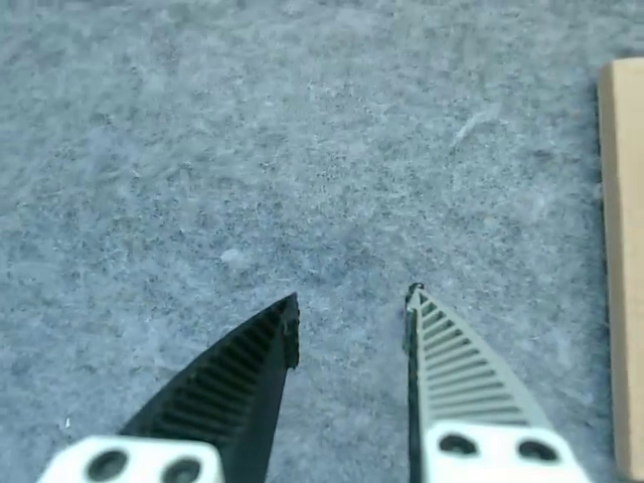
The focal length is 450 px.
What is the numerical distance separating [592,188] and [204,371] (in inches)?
4.82

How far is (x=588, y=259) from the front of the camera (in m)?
0.138

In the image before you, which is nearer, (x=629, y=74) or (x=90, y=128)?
(x=629, y=74)

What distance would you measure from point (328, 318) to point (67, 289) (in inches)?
3.50

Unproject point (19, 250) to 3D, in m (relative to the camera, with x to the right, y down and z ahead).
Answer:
(-0.104, 0.003, 0.157)

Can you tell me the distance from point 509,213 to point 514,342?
0.040 metres

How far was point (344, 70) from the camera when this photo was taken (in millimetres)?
145

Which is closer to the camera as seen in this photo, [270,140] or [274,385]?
[274,385]

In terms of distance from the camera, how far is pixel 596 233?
13.8cm

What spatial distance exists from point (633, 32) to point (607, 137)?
36 millimetres

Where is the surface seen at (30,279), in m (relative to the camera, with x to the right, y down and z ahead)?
(-0.100, 0.013, 0.156)

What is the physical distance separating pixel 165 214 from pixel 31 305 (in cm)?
5.7

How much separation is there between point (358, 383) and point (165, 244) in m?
0.078

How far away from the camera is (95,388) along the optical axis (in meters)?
0.154

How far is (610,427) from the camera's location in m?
0.138

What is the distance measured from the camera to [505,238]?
5.53 inches

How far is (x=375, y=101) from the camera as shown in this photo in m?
0.144

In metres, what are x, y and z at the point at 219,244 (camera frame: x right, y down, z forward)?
(-0.033, 0.000, 0.148)

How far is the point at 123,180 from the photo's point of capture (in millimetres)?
152

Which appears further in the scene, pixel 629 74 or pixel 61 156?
pixel 61 156

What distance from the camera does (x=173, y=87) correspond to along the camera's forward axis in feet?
0.493
